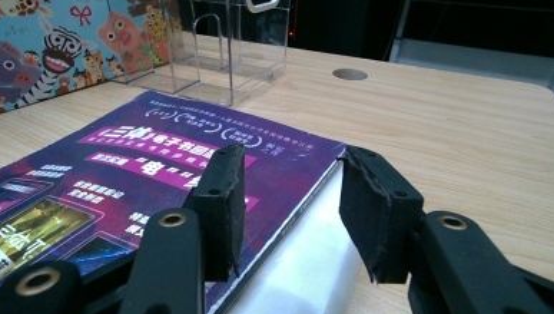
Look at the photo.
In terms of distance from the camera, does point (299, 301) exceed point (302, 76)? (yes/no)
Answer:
No
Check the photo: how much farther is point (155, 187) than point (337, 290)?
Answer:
3.4 centimetres
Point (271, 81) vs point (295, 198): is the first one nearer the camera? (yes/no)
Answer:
No
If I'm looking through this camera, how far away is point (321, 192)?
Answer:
17.2 centimetres
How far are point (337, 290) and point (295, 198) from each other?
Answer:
4.7 centimetres
